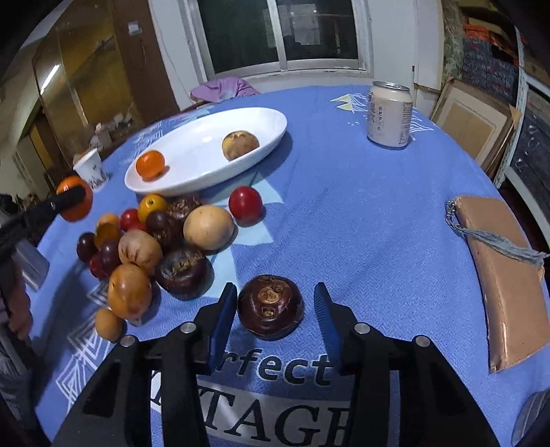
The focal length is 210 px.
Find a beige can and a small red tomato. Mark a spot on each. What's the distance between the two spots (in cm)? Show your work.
Beige can: at (390, 101), depth: about 19.9 cm
Small red tomato: at (245, 200), depth: about 17.6 cm
Offset in the image plane: about 21.9 cm
Depth offset = 19.9 - 17.6 = 2.3 cm
Straight-line distance = sqrt(offset in the image plane^2 + depth offset^2) = sqrt(21.9^2 + 2.3^2) = 22.0 cm
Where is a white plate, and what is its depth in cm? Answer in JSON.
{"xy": [191, 151], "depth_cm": 31.6}
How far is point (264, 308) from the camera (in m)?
0.116
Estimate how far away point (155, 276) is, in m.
0.146
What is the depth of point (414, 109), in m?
0.336
